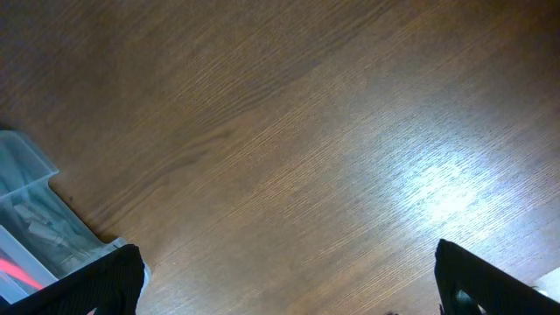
What distance lies between the container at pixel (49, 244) and the tips of the gripper, in mm?
Answer: It's 358 millimetres.
